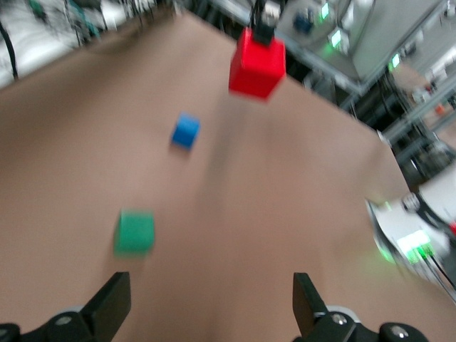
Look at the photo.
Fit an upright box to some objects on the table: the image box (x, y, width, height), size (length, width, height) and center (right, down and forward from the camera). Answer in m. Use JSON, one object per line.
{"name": "green cube", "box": [114, 210, 41, 46], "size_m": [0.054, 0.053, 0.050], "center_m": [-0.146, 0.100, 0.422]}

